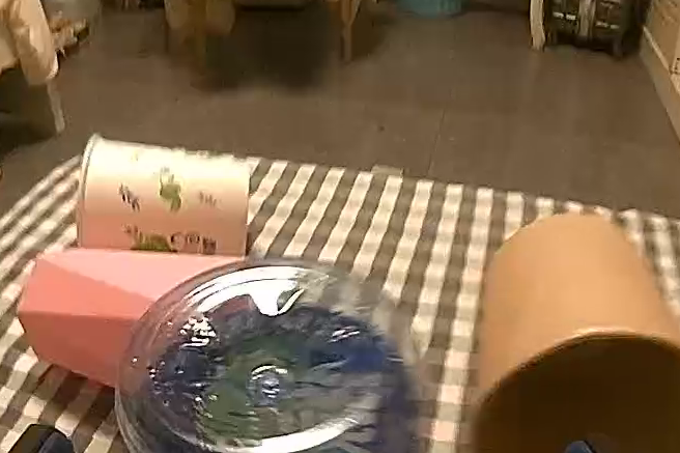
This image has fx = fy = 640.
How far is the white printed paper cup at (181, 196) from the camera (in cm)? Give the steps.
Actual size ≈ 8.1 cm
Opposite edges: (80, 191), (247, 200)
Size in the image = √((247 - 80)² + (200 - 191)²) = 167 px
Depth = focal length × actual size / size in the image = 640 × 8.1 / 167 = 31.0 cm
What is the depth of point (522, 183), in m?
1.400
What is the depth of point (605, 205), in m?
1.333
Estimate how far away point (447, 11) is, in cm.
235.0
